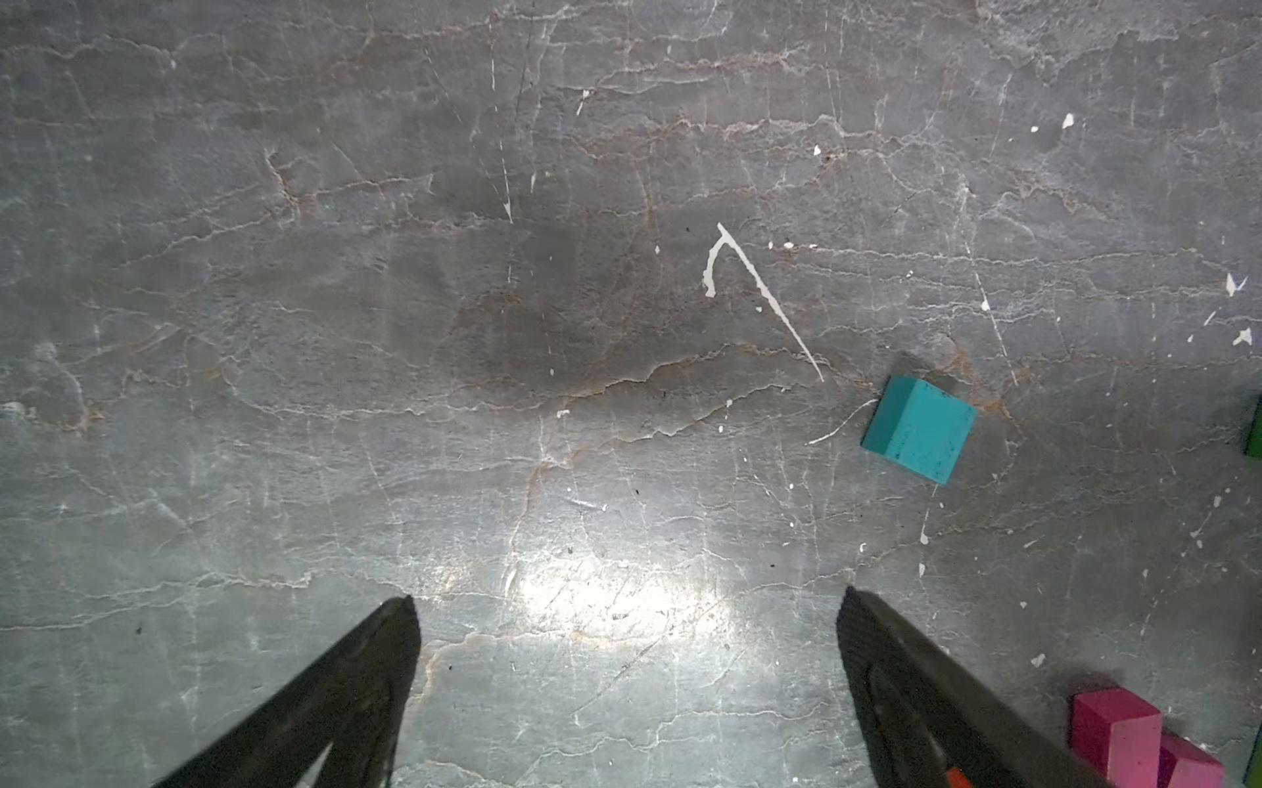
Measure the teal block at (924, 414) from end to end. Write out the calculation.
Real size ≈ 3.1 cm
Edge pixels: (901, 466), (937, 387)
Apparent size = √((937 − 901)² + (466 − 387)²) = 87 px
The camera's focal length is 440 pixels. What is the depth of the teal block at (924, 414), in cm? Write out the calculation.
Distance from the camera = focal length × real size / apparent size = 440 × 3.1 / 87 = 15.7 cm
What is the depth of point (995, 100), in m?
0.175
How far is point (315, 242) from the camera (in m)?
0.145
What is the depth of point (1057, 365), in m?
0.189
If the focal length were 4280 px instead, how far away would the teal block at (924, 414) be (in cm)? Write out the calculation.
Distance from the camera = focal length × real size / apparent size = 4280 × 3.1 / 87 = 152.5 cm
